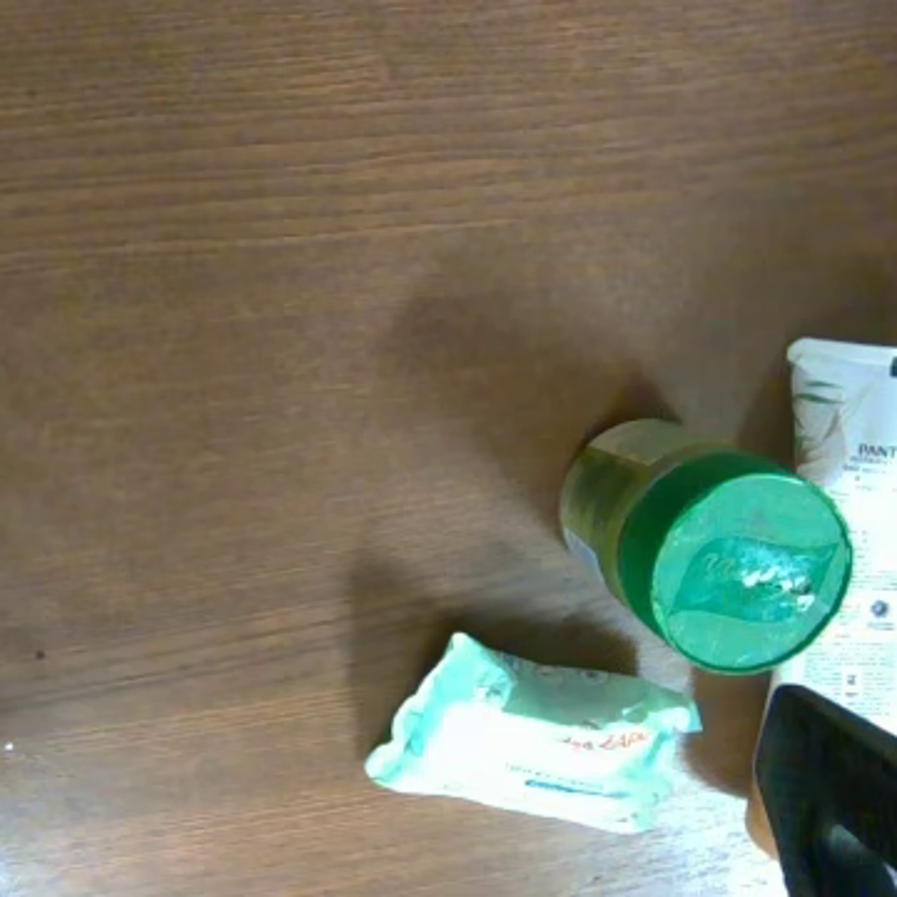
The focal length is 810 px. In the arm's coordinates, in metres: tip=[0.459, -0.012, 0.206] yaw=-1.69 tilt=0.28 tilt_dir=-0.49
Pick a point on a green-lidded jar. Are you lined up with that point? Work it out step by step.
Green-lidded jar: pixel (708, 536)
Spot straight below the gripper: (305, 431)
Offset right in the image ≈ 0.116 m
Offset up in the image ≈ -0.019 m
Image right, in the arm's axes = (cos(yaw), sin(yaw)) = (cos(-1.69), sin(-1.69)) = (-0.119, -0.993)
Image up, in the arm's axes = (-sin(yaw), cos(yaw)) = (0.993, -0.119)
Move = offset right * image right + offset up * image up = 0.116 * (-0.119, -0.993) + (-0.019) * (0.993, -0.119) = (-0.033, -0.113) m
Target = tip + move = (0.459, -0.012) + (-0.033, -0.113) = (0.426, -0.125) m
Length of the move = sqrt((-0.033)^2 + (-0.113)^2) = 0.118 m
Lined up (within 0.02 m)? 0.118 >= 0.02, so no
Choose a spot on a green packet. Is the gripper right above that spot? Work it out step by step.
Green packet: pixel (539, 738)
Spot straight below the gripper: (305, 431)
Offset right in the image ≈ 0.085 m
Offset up in the image ≈ -0.111 m
Image right, in the arm's axes = (cos(yaw), sin(yaw)) = (cos(-1.69), sin(-1.69)) = (-0.119, -0.993)
Image up, in the arm's axes = (-sin(yaw), cos(yaw)) = (0.993, -0.119)
Move = offset right * image right + offset up * image up = 0.085 * (-0.119, -0.993) + (-0.111) * (0.993, -0.119) = (-0.120, -0.071) m
Target = tip + move = (0.459, -0.012) + (-0.120, -0.071) = (0.339, -0.083) m
Length of the move = sqrt((-0.120)^2 + (-0.071)^2) = 0.139 m
Lined up (within 0.02 m)? 0.139 >= 0.02, so no
